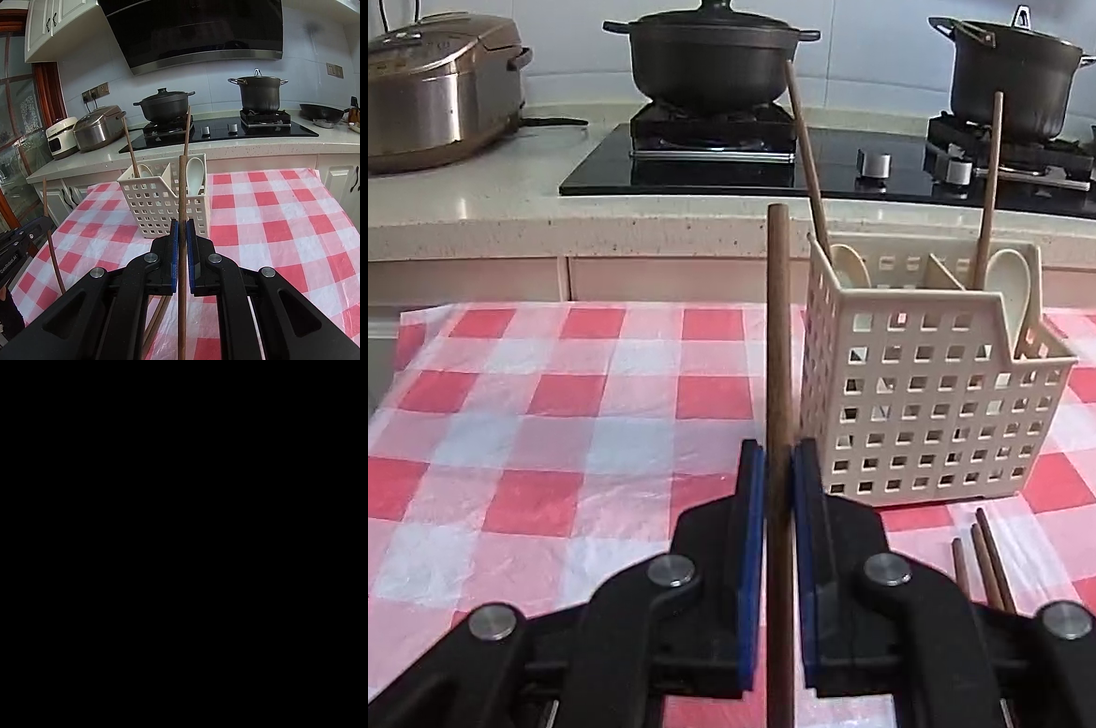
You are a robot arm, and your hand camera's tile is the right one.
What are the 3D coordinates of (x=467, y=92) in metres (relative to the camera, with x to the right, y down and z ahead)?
(-0.367, -0.358, 0.665)

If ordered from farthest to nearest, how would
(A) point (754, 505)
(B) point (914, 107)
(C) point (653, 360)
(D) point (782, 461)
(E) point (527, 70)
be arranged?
(B) point (914, 107) > (E) point (527, 70) > (C) point (653, 360) > (D) point (782, 461) > (A) point (754, 505)

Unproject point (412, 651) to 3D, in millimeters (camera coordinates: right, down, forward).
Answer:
(-163, 147, 233)

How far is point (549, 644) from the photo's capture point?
7.5 cm

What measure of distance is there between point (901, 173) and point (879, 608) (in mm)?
689

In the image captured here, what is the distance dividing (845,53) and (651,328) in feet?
2.466

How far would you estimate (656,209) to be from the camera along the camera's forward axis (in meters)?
0.523

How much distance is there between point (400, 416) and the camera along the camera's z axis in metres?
0.395

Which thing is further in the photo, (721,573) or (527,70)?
(527,70)

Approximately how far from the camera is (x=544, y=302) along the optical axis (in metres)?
0.562

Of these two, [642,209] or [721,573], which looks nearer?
[721,573]

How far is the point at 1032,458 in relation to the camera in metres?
0.319

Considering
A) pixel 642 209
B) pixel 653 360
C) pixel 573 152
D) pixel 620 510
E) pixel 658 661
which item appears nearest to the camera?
pixel 658 661

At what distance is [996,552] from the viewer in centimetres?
29.6

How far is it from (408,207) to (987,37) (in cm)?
76.5

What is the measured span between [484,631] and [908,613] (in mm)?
59

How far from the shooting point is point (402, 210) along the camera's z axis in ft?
1.747

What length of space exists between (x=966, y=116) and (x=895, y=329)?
0.648 meters

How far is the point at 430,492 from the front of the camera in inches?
13.03

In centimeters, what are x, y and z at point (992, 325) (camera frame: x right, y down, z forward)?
(12.8, -1.8, 26.5)

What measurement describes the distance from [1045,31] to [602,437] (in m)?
1.160

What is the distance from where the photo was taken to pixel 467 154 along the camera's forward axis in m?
0.724

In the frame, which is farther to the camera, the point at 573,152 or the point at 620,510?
the point at 573,152
